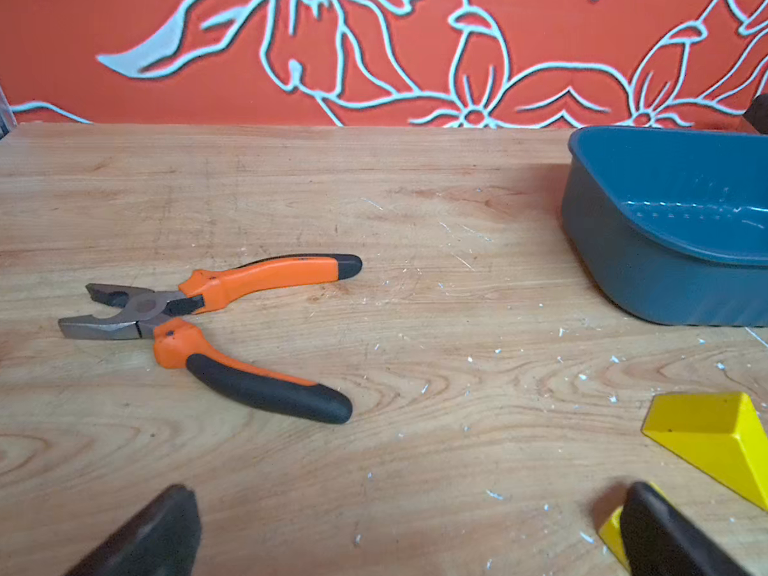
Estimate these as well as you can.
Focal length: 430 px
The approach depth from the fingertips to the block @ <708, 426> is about 0.08 meters.
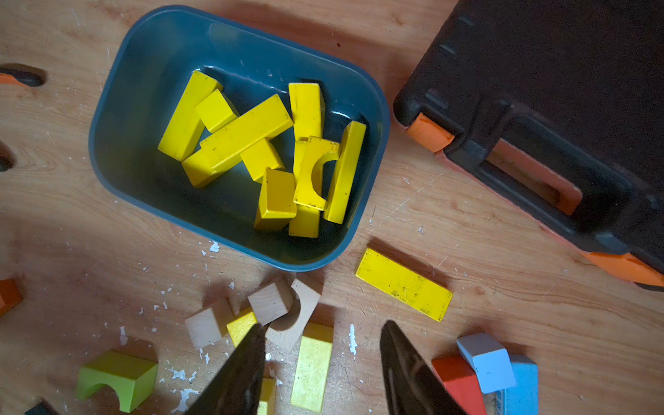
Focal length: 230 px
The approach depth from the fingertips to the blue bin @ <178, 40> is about 0.21 meters.
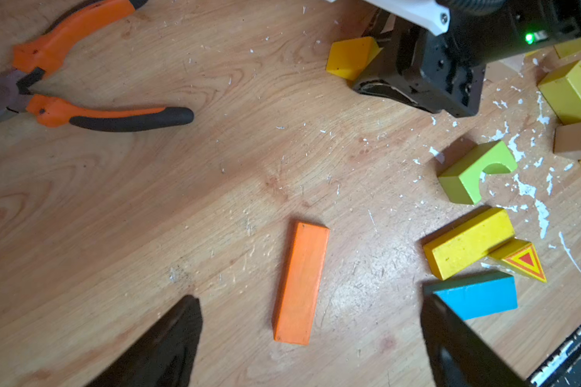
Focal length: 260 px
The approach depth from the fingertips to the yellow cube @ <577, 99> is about 0.20 meters.
